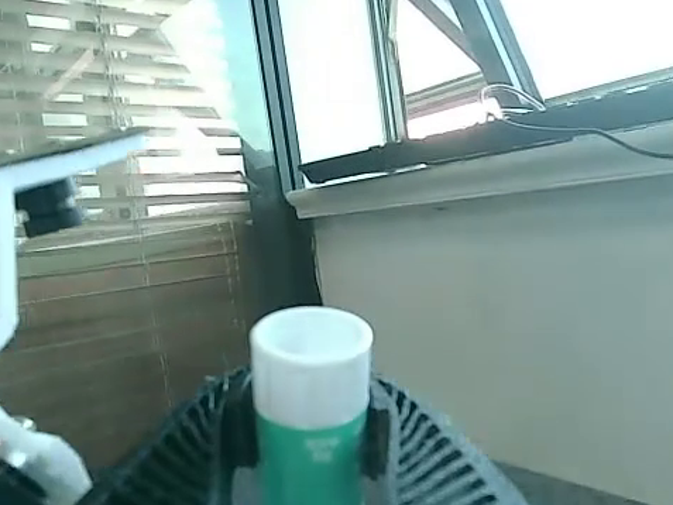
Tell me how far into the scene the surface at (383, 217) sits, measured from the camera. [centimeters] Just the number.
57.1
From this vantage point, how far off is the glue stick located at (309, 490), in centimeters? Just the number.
11.5
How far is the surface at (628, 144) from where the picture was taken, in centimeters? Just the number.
35.9
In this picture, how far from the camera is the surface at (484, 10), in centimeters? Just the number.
76.6
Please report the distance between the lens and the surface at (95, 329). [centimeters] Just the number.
57.2
